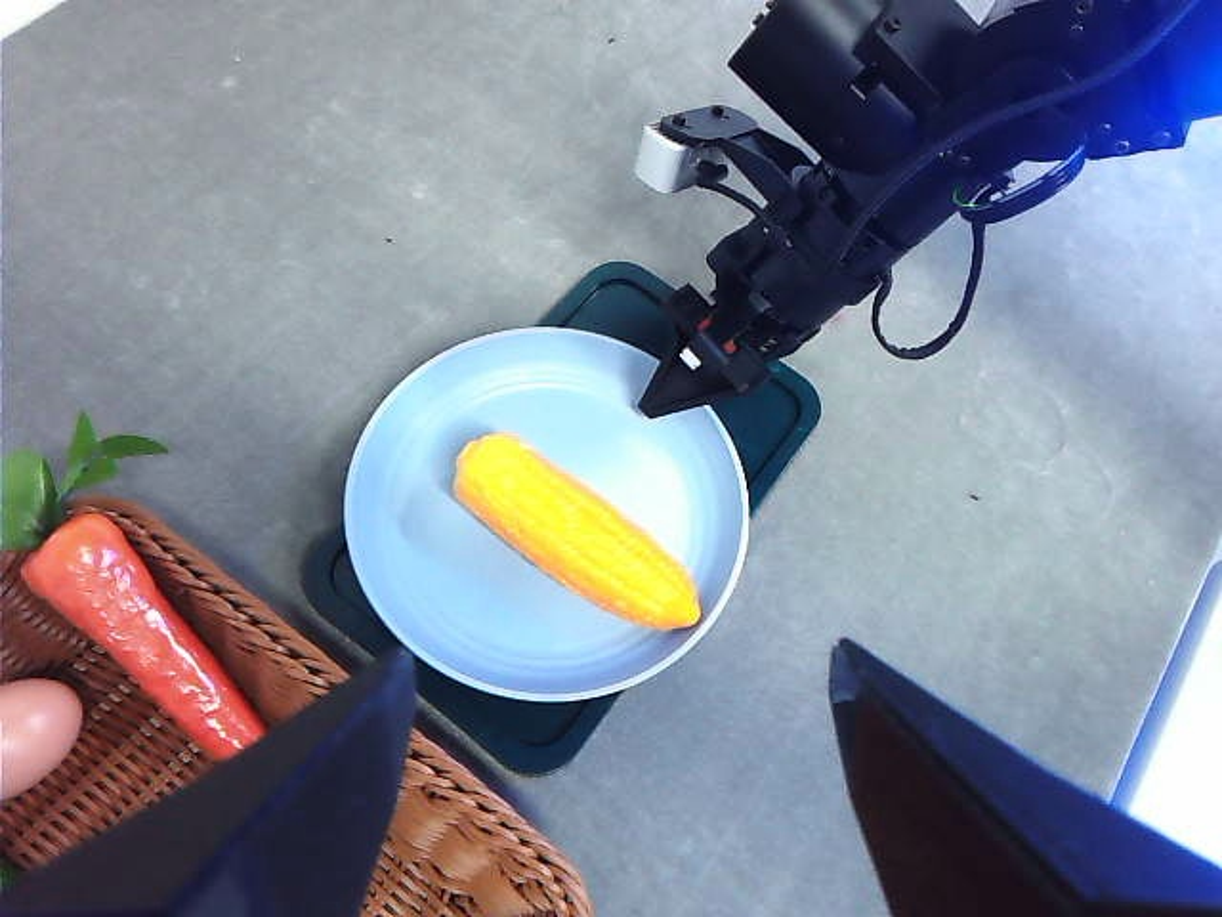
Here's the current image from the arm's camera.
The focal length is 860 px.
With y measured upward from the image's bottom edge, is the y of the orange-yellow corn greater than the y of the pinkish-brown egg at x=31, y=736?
yes
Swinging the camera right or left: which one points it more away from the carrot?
right
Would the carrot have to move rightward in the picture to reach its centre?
yes
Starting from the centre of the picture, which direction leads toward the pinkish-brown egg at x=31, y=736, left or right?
left
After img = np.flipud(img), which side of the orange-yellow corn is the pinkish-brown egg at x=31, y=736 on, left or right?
left
